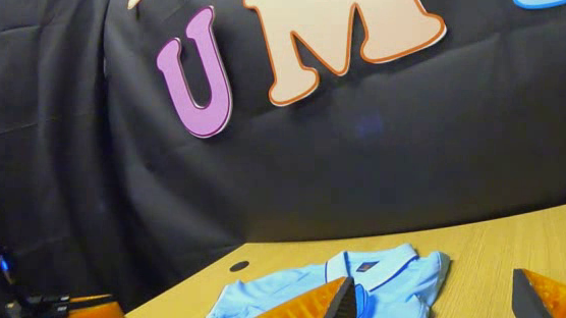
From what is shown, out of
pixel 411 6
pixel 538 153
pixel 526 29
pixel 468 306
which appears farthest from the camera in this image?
pixel 411 6

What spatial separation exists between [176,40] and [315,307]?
2.684 feet

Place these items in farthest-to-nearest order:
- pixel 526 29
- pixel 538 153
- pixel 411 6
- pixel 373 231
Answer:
1. pixel 373 231
2. pixel 411 6
3. pixel 538 153
4. pixel 526 29

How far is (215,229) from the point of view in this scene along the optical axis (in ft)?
3.008

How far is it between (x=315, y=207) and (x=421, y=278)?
1.137 ft

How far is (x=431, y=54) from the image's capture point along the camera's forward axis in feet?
1.482

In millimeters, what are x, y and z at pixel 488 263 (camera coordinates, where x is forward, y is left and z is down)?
(353, -255, 166)

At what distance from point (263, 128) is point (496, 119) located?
0.453m

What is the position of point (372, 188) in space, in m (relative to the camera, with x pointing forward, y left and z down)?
(0.591, -0.163, 0.062)

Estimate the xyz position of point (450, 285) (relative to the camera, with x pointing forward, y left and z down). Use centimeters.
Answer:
(35.2, -19.5, 19.0)

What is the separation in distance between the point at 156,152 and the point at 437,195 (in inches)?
31.78

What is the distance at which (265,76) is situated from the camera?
2.119 feet

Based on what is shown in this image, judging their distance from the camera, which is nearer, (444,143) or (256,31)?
(444,143)

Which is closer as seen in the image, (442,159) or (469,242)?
(469,242)

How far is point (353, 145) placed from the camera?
583 mm

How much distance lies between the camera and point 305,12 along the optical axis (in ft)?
1.836

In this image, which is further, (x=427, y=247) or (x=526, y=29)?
(x=427, y=247)

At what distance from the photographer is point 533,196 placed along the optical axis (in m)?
0.418

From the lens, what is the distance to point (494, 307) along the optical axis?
26.9cm

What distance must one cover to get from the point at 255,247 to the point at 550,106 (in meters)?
0.778

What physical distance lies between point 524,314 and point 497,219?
433mm

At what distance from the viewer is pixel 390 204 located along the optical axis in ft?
1.911

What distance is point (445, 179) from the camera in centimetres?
50.2
